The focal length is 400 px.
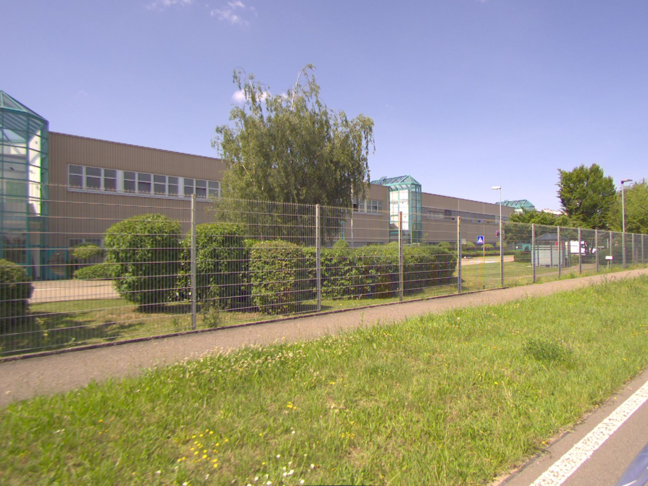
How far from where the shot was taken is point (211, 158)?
38.5 meters

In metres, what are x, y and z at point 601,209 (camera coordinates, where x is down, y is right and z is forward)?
(-3.44, 29.42, 41.34)

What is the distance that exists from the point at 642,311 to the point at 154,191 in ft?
114

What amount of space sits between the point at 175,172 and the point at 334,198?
20.0 metres

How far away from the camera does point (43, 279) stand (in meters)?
27.4

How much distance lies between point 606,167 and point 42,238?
52974mm

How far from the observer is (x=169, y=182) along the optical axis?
118 ft

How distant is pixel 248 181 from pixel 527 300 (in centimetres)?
1464

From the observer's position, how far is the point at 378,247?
13.5 metres

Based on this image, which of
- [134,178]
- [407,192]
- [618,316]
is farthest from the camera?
[407,192]

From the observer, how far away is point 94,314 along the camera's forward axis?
26.7 feet

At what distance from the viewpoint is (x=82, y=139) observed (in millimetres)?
31402

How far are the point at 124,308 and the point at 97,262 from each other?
3420 millimetres

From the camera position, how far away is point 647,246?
2550 cm

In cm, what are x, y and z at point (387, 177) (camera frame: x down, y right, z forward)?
(-947, 956, 5971)

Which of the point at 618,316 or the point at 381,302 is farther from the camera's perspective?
the point at 381,302

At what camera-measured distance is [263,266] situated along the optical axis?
8989 millimetres

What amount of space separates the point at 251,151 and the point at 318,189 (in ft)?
12.3

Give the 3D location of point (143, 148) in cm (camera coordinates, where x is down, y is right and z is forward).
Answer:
(-764, -1512, 3440)

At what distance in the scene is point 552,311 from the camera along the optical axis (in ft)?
24.7

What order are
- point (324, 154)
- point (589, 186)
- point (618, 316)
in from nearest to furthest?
1. point (618, 316)
2. point (324, 154)
3. point (589, 186)

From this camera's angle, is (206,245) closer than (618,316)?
No
